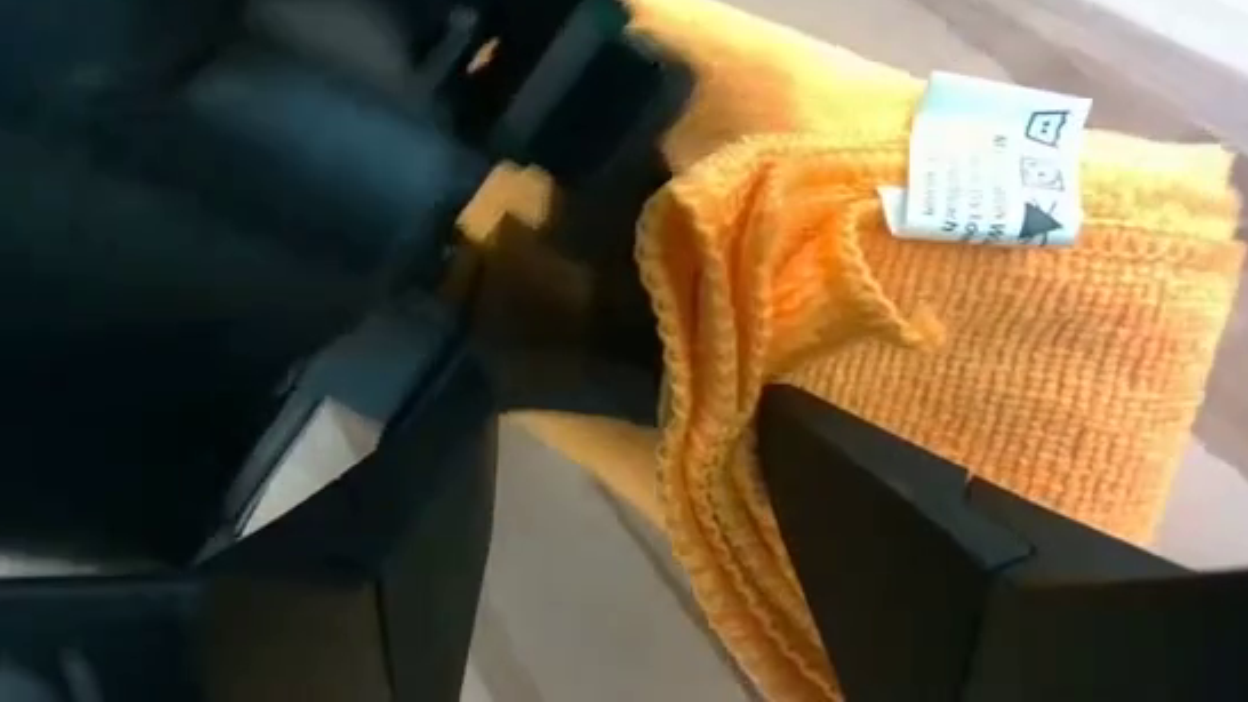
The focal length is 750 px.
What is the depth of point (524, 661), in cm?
15.1
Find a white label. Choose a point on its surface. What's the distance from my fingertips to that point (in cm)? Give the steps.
Where the fingertips would meet: pixel (649, 414), depth ≈ 10.9 cm
White label: pixel (990, 158), depth ≈ 11.0 cm
Forward = object depth − fingertip depth = 11.0 − 10.9 = 0.1 cm
Right of the fingertips ≈ 5.1 cm
Down from the fingertips ≈ -3.8 cm
Straight-line distance = √(forward² + right² + down²) = √(0.1² + 5.1² + (-3.8)²) = 6.4 cm
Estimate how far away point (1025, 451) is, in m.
0.106
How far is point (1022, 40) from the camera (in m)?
0.151
